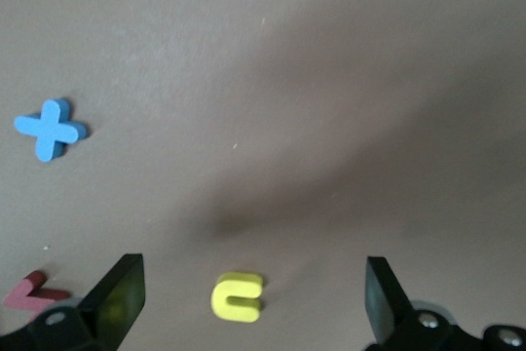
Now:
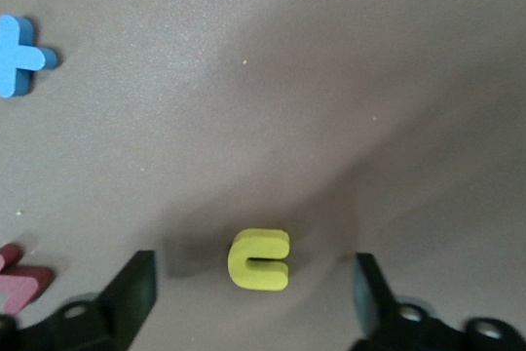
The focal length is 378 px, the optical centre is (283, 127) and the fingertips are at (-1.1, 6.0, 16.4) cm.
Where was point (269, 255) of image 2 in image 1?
[244, 295]
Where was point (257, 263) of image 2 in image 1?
[235, 300]
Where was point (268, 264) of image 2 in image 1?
[243, 302]
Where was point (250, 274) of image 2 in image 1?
[229, 308]
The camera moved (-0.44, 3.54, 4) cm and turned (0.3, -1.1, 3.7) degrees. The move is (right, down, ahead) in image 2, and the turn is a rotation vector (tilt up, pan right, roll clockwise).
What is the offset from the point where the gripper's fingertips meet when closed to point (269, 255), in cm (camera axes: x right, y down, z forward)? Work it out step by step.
Same point in image 1: (244, 295)
Lens distortion: small
Without the rotation = (244, 295) rotated by (-0.3, 1.1, -3.7) degrees = (262, 299)
Shift in y = 299 - 255 = 44 px
Pixels from centre = 299 - 127 = 172 px
Depth = (focal length * move down - pixels from centre * move ahead) / shift = (378 * 3.54 - 172 * 4) / 44 = (1338.12 - 688) / 44 = 650.12 / 44 = 14.8 cm
Right of the camera = (x - centre x) * depth / focal length = (269 - 283) * 14.8 / 378 = -0.5 cm
Down from the camera = (y - centre y) * depth / focal length = (255 - 127) * 14.8 / 378 = 5.0 cm
From the fingertips = (right, down, depth) - fingertips = (-0.5, 5.0, 14.8) - (-1.1, 6.0, 16.4) = (0.6, -1.0, -1.6) cm
Between the fingers? maybe
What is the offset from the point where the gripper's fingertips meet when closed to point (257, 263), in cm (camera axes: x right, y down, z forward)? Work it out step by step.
Same point in image 1: (235, 300)
Lens distortion: small
Without the rotation = (235, 300) rotated by (-0.3, 1.1, -3.7) degrees = (254, 305)
Shift in y = 305 - 263 = 42 px
Pixels from centre = 305 - 127 = 178 px
Depth = (focal length * move down - pixels from centre * move ahead) / shift = (378 * 3.54 - 178 * 4) / 42 = (1338.12 - 712) / 42 = 626.12 / 42 = 14.9 cm
Right of the camera = (x - centre x) * depth / focal length = (257 - 283) * 14.9 / 378 = -1.0 cm
Down from the camera = (y - centre y) * depth / focal length = (263 - 127) * 14.9 / 378 = 5.4 cm
From the fingertips = (right, down, depth) - fingertips = (-1.0, 5.4, 14.9) - (-1.1, 6.0, 16.4) = (0.1, -0.6, -1.5) cm
Between the fingers? yes
